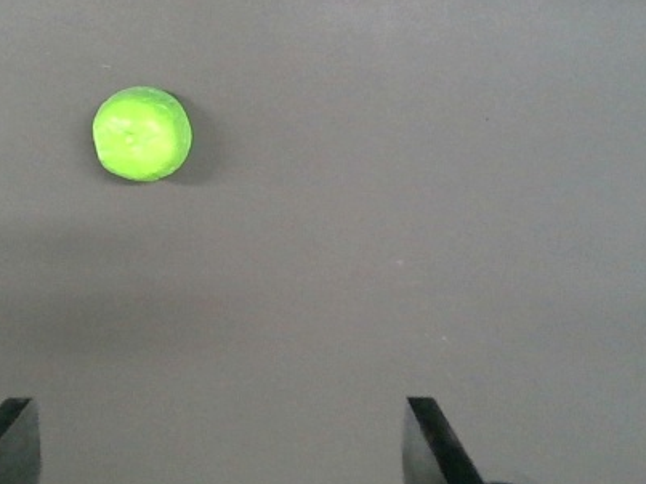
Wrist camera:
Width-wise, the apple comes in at 7.9 centimetres.
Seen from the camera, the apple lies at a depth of 47.0 centimetres.
